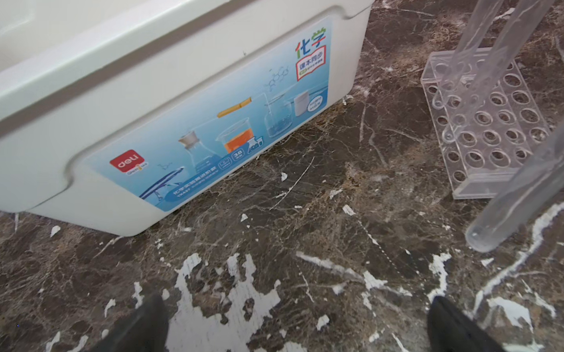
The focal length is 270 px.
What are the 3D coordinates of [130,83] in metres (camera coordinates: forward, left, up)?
(0.137, 0.076, 0.044)

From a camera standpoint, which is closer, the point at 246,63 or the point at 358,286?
the point at 246,63

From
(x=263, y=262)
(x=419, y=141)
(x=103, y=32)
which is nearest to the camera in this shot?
(x=103, y=32)

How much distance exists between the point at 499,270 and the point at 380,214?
0.310 ft

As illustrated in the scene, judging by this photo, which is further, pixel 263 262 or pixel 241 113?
pixel 263 262

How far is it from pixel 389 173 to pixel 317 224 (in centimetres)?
8.2

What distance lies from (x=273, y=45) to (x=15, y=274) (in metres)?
0.306

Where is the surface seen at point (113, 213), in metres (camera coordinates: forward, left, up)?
(0.209, 0.125, -0.025)

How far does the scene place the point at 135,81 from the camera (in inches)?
5.41

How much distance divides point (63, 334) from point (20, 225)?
0.124 metres

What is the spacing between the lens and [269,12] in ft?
0.490

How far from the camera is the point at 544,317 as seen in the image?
18.8 centimetres

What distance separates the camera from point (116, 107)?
5.62 inches

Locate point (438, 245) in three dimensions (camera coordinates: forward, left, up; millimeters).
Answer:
(217, -128, -53)

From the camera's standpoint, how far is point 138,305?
0.774 feet

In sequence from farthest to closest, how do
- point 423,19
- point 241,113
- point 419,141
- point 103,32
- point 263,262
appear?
point 423,19
point 419,141
point 263,262
point 241,113
point 103,32

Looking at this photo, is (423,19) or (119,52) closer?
(119,52)

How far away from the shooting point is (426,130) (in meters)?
0.261

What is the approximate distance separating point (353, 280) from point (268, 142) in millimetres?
136

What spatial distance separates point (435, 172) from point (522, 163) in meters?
0.062

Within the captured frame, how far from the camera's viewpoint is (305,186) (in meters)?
0.256

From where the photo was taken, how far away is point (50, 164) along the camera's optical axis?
0.147m

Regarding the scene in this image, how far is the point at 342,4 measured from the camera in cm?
17.8
